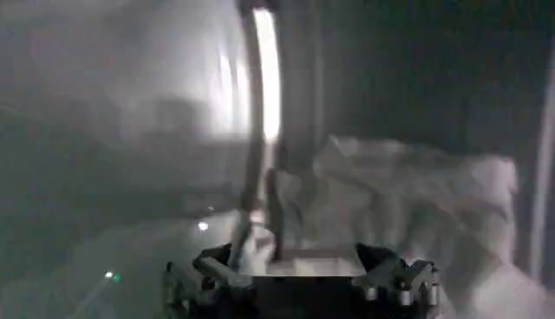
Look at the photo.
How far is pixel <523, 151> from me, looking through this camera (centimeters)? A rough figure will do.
25

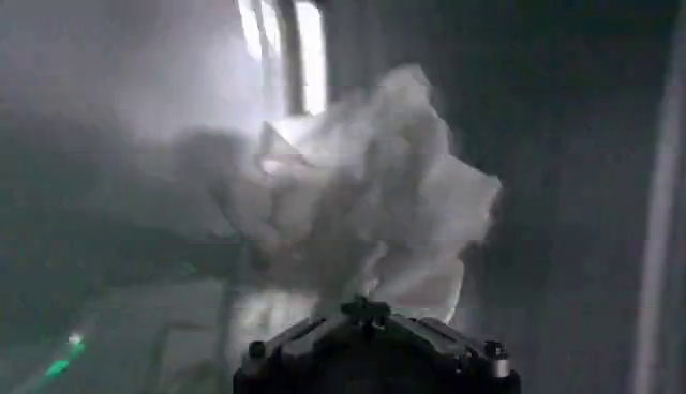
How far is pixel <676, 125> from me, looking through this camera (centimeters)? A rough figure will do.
25

